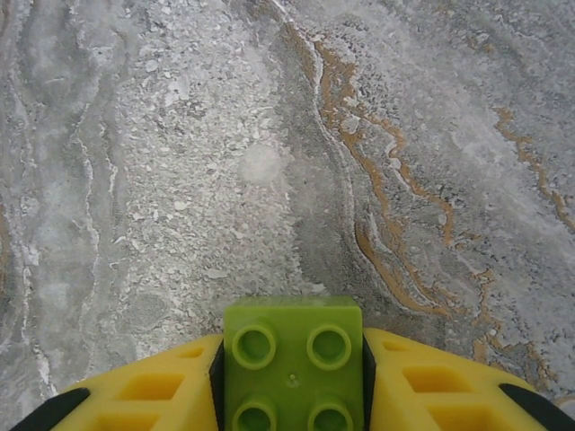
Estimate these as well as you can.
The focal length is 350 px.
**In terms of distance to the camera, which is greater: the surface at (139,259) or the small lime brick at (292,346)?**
the surface at (139,259)

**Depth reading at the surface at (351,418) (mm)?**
about 76 mm

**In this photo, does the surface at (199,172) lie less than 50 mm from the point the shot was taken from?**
no

